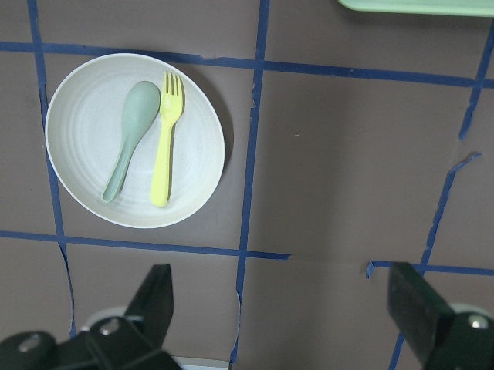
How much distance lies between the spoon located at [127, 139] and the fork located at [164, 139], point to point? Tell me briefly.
1.6 inches
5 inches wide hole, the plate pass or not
No
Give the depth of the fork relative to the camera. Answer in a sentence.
The camera is 16.1 inches from the fork.
